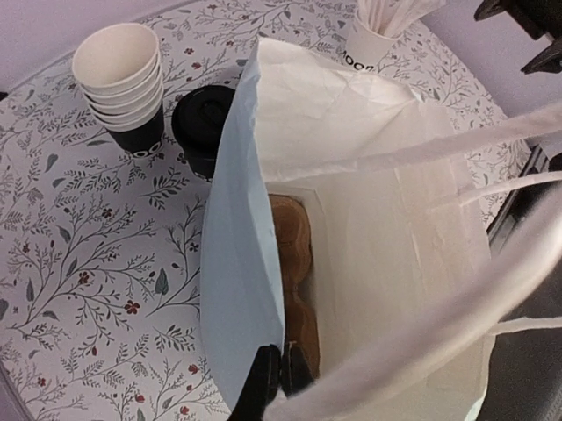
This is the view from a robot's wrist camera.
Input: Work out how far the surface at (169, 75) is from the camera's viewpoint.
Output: about 0.432 m
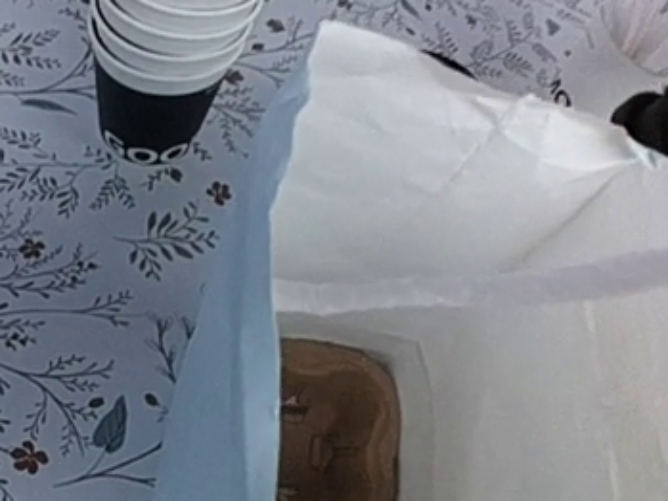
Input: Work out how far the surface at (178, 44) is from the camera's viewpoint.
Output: about 0.299 m
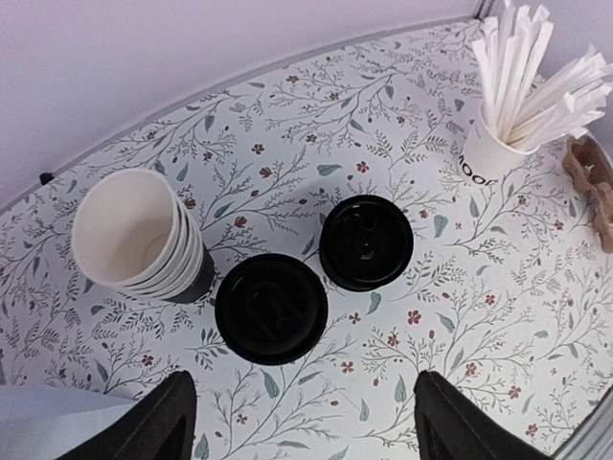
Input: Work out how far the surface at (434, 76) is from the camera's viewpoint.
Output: about 0.490 m
